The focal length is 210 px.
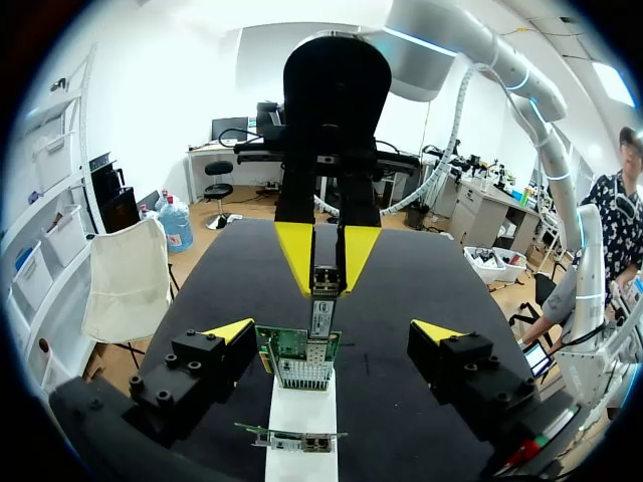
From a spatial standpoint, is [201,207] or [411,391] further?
[201,207]

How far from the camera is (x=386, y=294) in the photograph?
1.279 ft

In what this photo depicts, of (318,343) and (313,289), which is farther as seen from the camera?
(318,343)

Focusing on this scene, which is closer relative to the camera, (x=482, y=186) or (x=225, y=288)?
(x=225, y=288)

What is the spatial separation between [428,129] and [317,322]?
308.8cm

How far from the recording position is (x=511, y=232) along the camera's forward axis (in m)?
1.618

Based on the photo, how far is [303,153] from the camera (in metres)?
0.146

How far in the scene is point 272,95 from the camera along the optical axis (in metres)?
2.265

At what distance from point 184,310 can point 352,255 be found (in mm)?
336

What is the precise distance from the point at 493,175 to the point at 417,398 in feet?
9.915

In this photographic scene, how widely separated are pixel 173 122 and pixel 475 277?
290.2 cm

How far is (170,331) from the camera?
252 mm

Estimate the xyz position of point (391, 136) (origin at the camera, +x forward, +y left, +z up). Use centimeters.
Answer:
(246.8, -79.8, 146.1)

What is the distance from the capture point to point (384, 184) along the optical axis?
2.664 metres

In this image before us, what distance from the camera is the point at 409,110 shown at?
226.2cm

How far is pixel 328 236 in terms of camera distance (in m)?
0.548

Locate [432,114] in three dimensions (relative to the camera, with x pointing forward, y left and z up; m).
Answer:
(2.252, -1.388, 1.795)

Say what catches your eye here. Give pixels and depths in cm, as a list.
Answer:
- module (323,314): 12.7 cm
